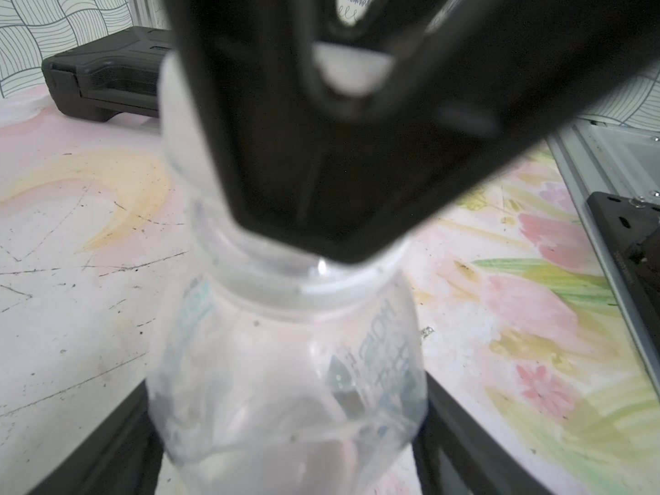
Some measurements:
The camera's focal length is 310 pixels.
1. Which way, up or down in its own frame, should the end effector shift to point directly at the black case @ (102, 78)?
It's up in the gripper's frame.
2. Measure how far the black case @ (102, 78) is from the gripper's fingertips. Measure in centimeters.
Looks like 40.1 centimeters.
